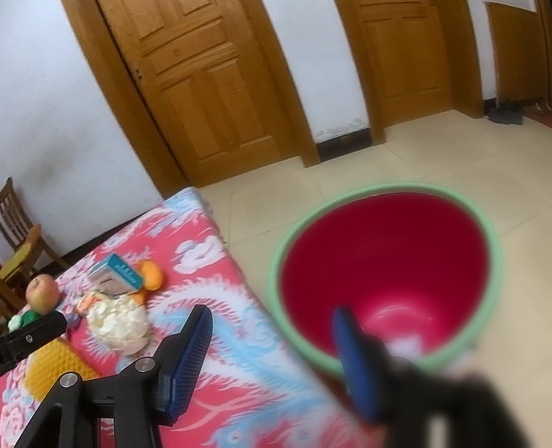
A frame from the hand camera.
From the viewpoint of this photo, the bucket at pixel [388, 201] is 34 cm away.
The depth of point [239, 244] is 127 cm.
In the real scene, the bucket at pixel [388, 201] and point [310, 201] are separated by 101 cm, point to point.
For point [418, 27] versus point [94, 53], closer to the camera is point [94, 53].
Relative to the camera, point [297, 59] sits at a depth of 125 cm.
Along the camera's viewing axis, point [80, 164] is 139 cm out.
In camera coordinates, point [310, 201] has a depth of 135 cm.
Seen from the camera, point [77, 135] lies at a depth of 129 cm.
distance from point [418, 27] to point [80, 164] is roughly 237 cm
